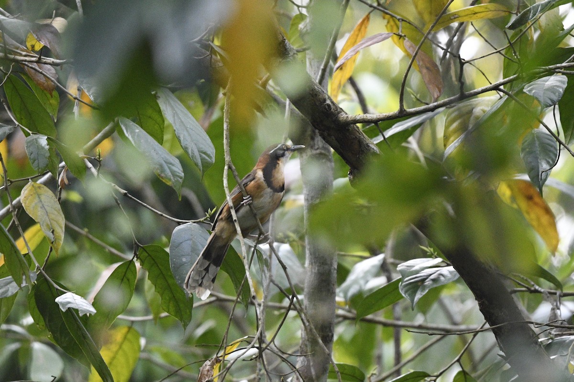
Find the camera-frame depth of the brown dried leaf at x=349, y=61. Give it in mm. 1035 mm
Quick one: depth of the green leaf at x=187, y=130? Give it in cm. 84.8 cm
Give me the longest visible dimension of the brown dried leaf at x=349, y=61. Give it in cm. 13.3 cm
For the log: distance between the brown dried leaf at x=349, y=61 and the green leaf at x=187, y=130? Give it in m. 0.301 m
